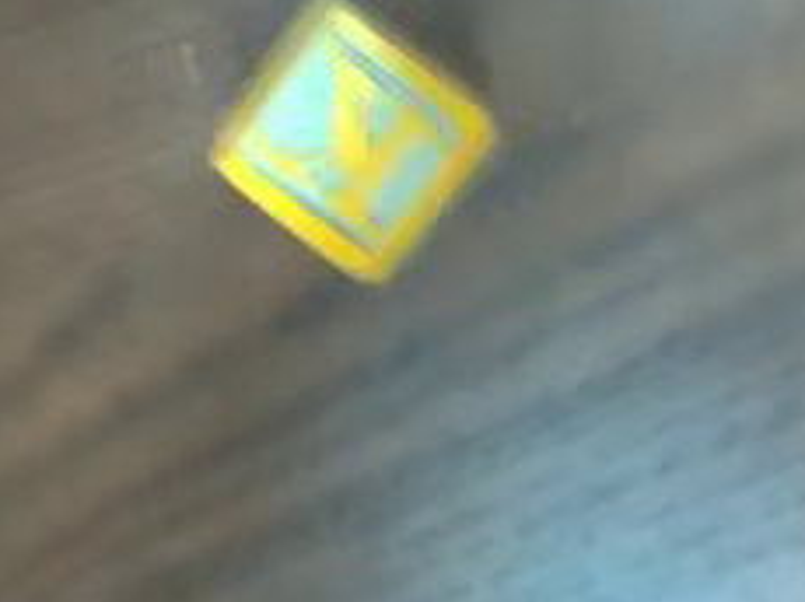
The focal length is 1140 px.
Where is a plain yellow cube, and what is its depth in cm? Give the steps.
Pixel: (355, 138)
Endpoints: (258, 70), (443, 208)
Apparent size = √((443 - 258)² + (208 - 70)²) = 231 px
True size ≈ 3.2 cm
Distance = focal length · true size / apparent size = 1140 · 3.2 / 231 = 15.8 cm
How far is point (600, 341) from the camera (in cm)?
19.6
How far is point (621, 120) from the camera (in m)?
0.187
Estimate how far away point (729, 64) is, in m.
0.184
